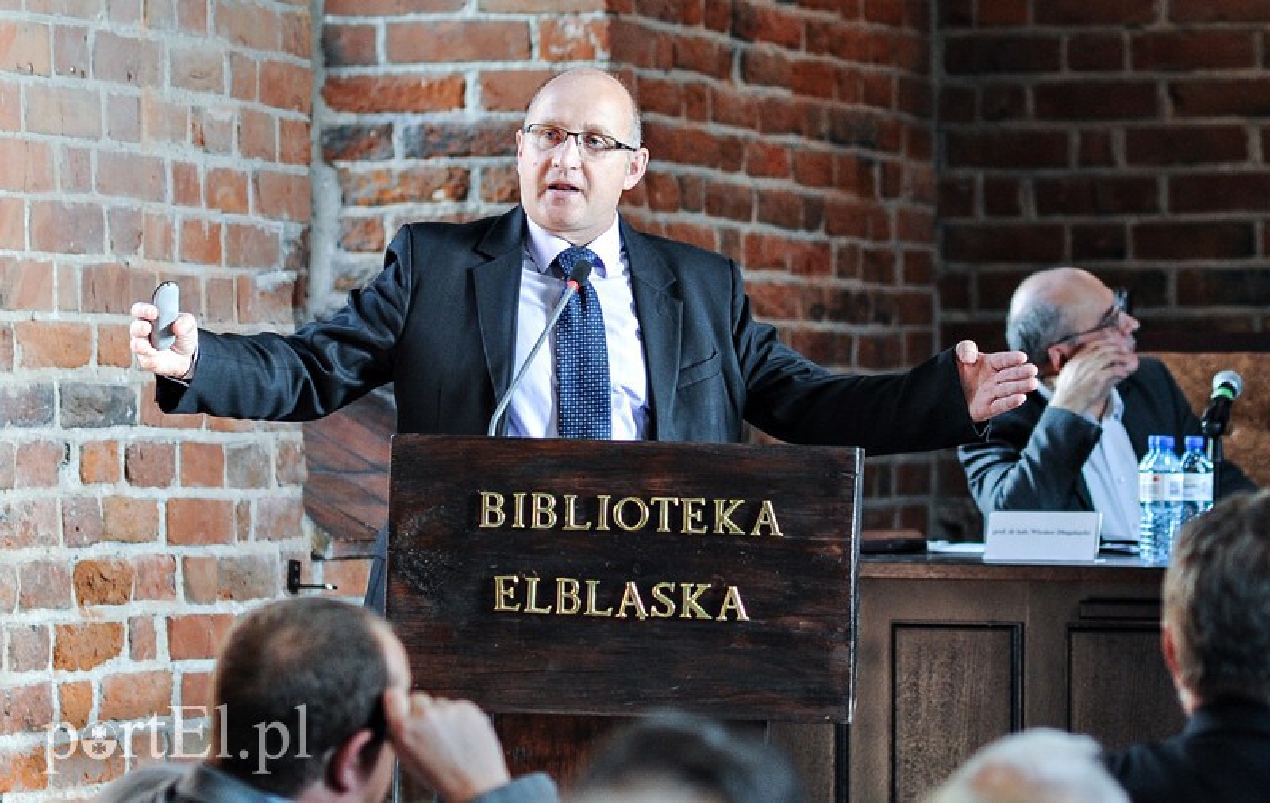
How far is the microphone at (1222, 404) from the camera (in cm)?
795.7
